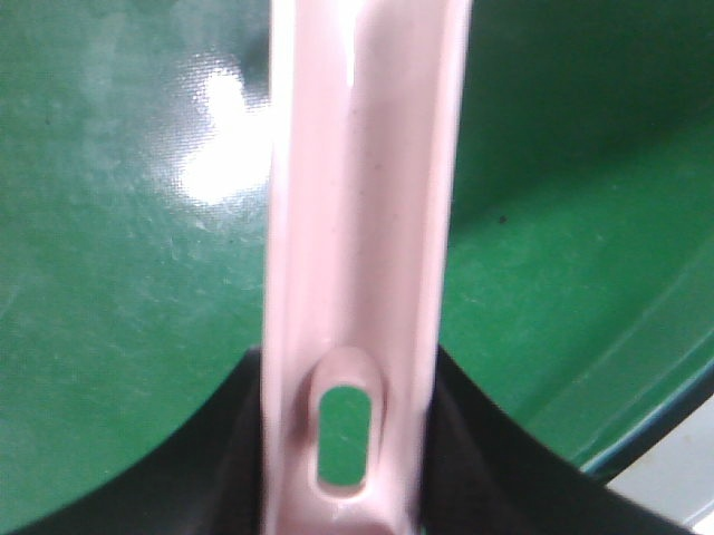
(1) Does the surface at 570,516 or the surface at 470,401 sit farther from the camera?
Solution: the surface at 470,401
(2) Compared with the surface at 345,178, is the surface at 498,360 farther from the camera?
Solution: yes
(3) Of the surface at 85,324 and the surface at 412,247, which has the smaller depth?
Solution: the surface at 412,247
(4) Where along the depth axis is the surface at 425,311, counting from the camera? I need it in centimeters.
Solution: ~9.9 centimeters
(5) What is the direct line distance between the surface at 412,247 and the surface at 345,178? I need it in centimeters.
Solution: ~1.9 centimeters
